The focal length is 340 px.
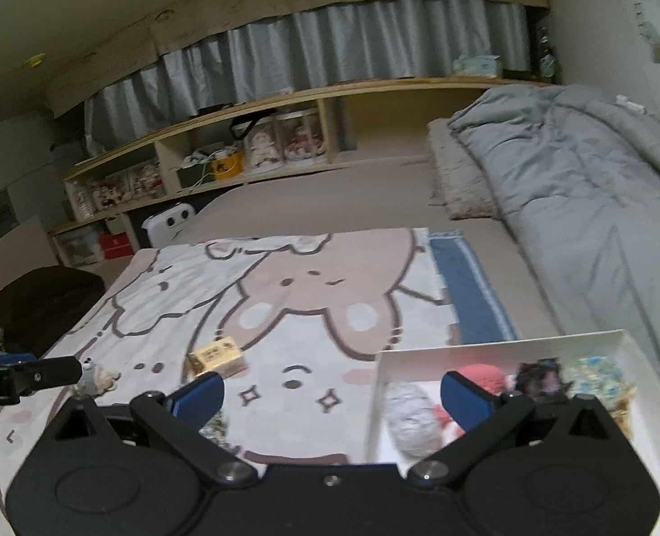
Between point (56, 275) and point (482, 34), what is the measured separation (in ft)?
6.610

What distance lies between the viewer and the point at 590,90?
0.619 m

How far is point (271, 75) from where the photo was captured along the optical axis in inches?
51.41

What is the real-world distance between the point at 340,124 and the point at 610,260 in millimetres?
1215

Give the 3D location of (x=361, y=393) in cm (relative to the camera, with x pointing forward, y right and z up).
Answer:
(36.6, 3.6, -14.4)

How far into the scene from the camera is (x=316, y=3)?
1084mm

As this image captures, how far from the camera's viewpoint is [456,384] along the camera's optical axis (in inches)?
4.36

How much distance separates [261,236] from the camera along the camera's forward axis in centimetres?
80.5

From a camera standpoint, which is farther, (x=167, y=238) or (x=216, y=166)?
(x=216, y=166)

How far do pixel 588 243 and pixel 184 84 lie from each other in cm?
166.7

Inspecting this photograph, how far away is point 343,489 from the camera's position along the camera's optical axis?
0.049 metres

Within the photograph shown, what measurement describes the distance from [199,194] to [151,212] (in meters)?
0.284

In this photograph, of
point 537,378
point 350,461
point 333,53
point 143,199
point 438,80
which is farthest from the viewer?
point 143,199

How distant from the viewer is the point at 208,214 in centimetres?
103.0

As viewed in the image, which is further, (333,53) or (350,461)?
(333,53)

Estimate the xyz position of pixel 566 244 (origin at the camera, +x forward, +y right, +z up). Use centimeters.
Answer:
(43.5, 37.2, 4.4)

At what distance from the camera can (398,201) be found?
0.893 m
